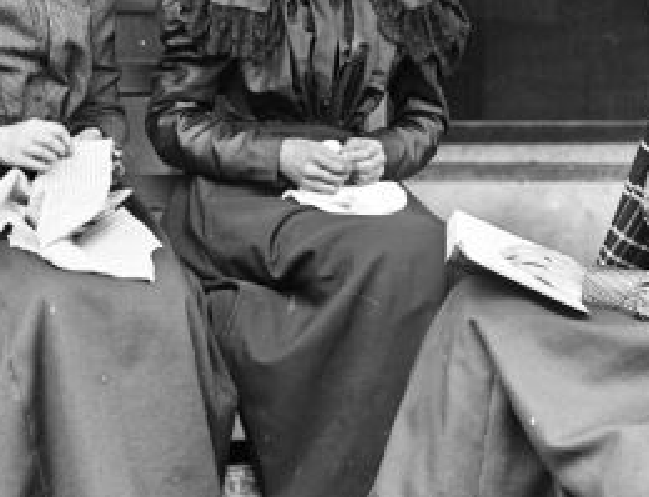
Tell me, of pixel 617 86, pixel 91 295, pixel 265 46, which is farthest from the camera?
pixel 617 86

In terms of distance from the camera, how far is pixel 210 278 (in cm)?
350

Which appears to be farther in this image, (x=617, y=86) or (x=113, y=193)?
(x=617, y=86)

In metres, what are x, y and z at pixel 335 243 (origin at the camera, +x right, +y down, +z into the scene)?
(0.02, -0.01, 3.31)

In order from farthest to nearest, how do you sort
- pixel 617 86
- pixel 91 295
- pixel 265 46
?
1. pixel 617 86
2. pixel 265 46
3. pixel 91 295

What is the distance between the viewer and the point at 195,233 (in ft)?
11.8

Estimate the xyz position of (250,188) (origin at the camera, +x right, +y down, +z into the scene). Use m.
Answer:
(-0.17, -0.14, 3.58)

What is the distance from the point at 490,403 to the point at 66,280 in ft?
2.82

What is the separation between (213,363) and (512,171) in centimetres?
172

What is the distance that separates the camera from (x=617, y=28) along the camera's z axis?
4.69 metres

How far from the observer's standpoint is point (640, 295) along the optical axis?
110 inches

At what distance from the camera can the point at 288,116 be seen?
12.1ft

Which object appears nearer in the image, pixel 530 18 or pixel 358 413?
pixel 358 413

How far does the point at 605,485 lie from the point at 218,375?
3.32 ft

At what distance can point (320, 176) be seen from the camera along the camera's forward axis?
3477 mm

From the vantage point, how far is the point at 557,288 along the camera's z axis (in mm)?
2751

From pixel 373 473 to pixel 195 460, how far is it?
0.44 m

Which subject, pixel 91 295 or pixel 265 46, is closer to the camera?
pixel 91 295

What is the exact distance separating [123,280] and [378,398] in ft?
1.99

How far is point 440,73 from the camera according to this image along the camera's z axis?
3901 mm

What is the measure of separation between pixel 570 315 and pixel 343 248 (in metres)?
0.66

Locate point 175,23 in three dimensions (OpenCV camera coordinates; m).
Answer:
(-0.34, -0.52, 3.59)

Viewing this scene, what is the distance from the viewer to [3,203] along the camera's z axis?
3096 mm
